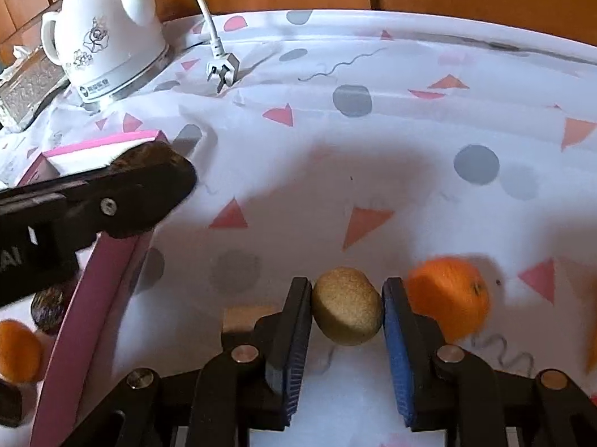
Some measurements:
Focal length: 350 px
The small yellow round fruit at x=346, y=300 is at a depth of 11 centimeters.
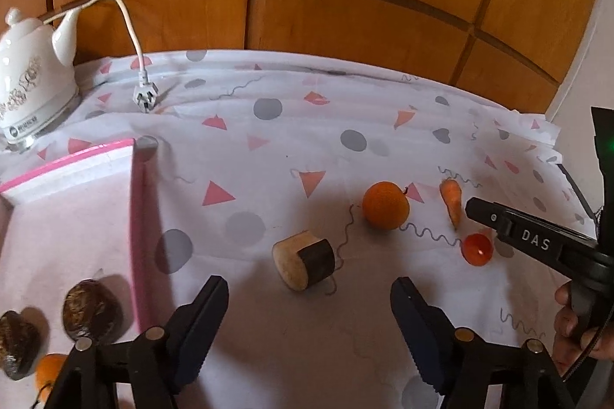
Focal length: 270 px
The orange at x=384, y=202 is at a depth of 19 centimeters.
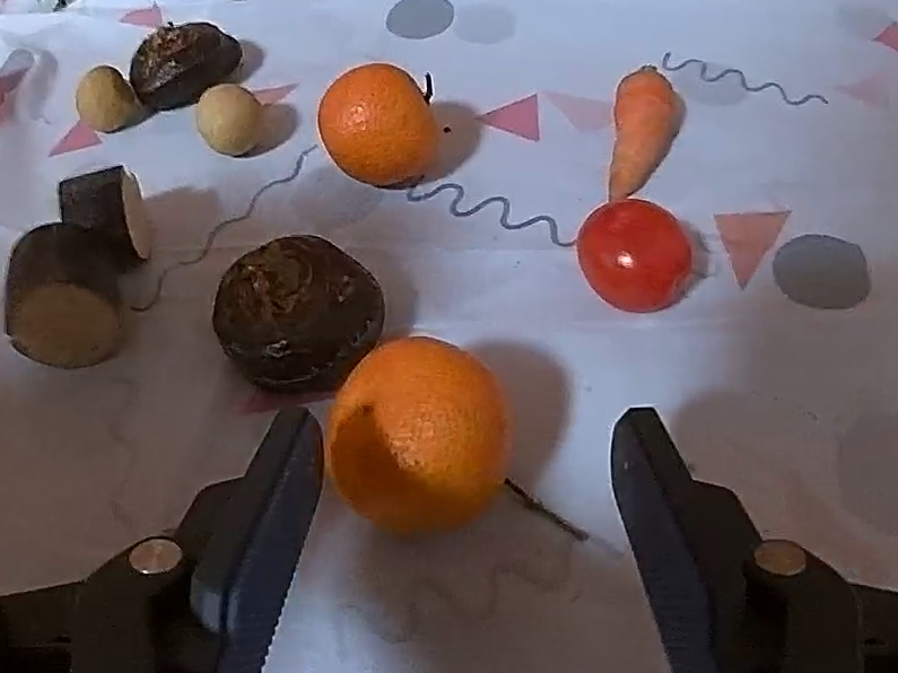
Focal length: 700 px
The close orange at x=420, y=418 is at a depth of 13 centimeters.
